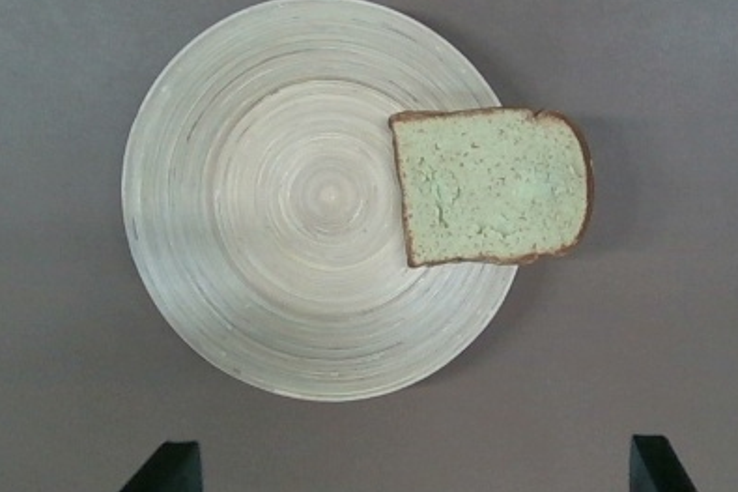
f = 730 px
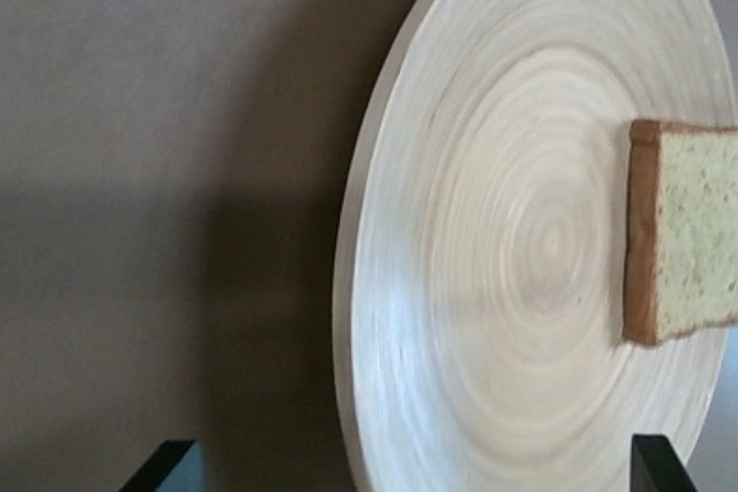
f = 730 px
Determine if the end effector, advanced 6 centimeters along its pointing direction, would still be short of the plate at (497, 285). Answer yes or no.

yes

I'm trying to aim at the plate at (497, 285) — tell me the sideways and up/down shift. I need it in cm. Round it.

right by 2 centimeters, up by 1 centimeter

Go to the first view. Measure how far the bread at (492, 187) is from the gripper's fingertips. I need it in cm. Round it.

36 centimeters

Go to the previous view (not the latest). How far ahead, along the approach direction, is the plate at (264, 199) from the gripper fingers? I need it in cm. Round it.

40 centimeters

